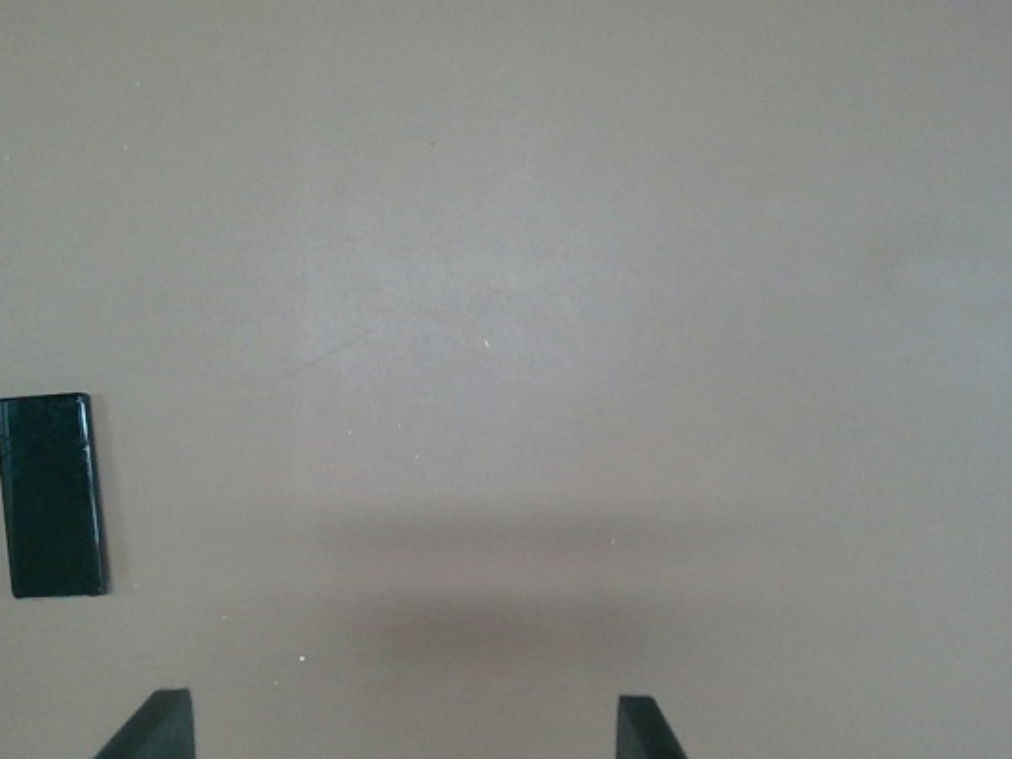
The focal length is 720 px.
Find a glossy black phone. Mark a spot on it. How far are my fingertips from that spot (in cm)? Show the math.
Where the fingertips would meet: pixel (413, 711), depth: about 16.4 cm
Glossy black phone: pixel (43, 432), depth: about 55.2 cm
Ahead = object depth - fingertip depth = 55.2 - 16.4 = 38.8 cm
Right of the fingertips: about -31.1 cm
Down from the fingertips: about -7.3 cm
Distance = sqrt(ahead^2 + right^2 + down^2) = sqrt(38.8^2 + (-31.1)^2 + (-7.3)^2) = 50.3 cm
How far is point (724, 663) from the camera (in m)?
0.562
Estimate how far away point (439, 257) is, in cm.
54.0
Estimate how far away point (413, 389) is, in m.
0.548
